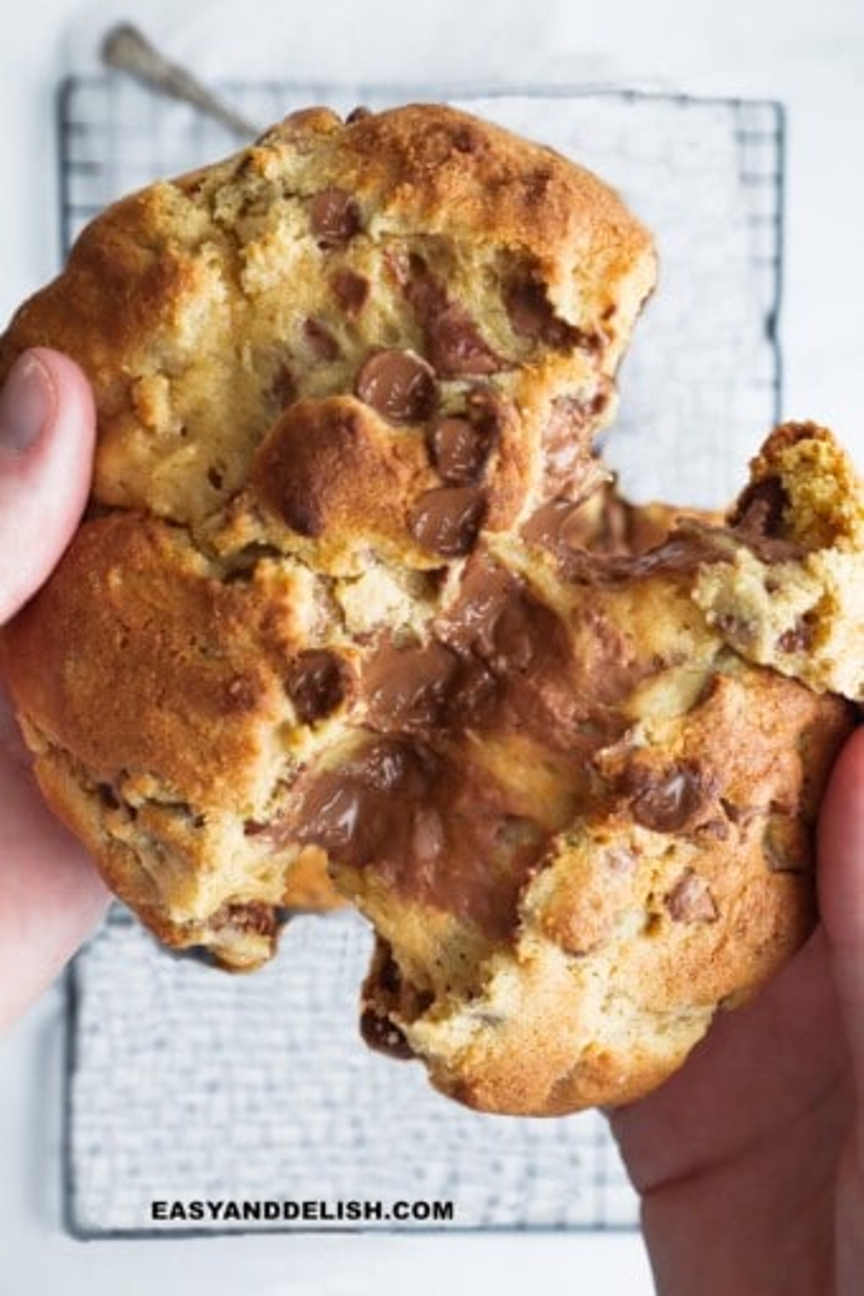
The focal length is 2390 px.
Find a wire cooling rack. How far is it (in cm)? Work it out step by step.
Position in the image: (293, 1022)
Endpoints: (252, 1226), (608, 97)
Size in pixels = sqrt((608 - 252)^2 + (1226 - 97)^2) = 1184 px
True size: about 40.5 cm
Distance from the camera = focal length * true size / size in pixels = 2390 * 40.5 / 1184 = 81.8 cm
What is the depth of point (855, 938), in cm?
50.1
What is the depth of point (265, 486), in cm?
44.5
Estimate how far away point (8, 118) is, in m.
0.807
